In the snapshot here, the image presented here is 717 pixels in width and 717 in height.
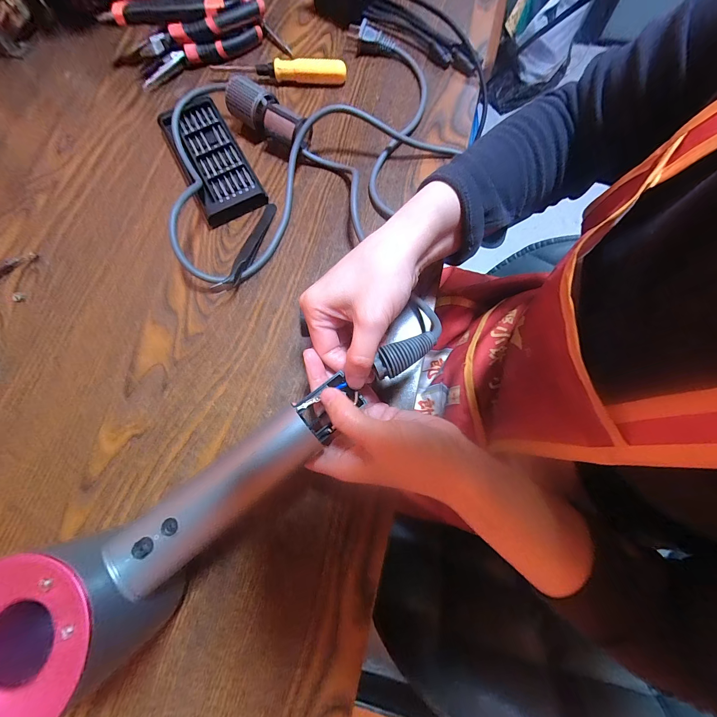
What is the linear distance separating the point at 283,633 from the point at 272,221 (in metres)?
0.348

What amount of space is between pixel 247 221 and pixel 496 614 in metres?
0.561

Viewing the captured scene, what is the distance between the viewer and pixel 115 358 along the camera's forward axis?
0.925ft

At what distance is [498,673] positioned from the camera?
1.168ft

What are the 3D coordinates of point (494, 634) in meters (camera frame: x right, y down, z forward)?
(0.168, 0.342, 0.387)

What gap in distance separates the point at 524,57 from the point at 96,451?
5.295 feet

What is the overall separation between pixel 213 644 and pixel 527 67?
5.492 feet

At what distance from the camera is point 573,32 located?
1.082 m

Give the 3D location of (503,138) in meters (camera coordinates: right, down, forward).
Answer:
(0.109, -0.166, 0.235)

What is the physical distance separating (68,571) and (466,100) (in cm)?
51.4

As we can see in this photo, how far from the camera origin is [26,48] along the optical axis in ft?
1.284

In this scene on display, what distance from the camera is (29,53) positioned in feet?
1.296

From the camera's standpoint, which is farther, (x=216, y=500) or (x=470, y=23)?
(x=470, y=23)

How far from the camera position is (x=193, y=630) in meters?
0.220

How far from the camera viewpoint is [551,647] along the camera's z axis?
1.231 feet

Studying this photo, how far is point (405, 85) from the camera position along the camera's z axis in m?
0.363

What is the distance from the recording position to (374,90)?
36.4 cm

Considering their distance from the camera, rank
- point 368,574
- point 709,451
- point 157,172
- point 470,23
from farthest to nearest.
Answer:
point 470,23
point 157,172
point 368,574
point 709,451

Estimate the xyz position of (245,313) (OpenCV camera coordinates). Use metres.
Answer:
(-0.106, -0.042, 0.292)

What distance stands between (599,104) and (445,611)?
542 millimetres

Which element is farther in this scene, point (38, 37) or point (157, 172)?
point (38, 37)

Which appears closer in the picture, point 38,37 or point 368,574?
point 368,574

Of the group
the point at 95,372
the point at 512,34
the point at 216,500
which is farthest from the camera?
the point at 512,34
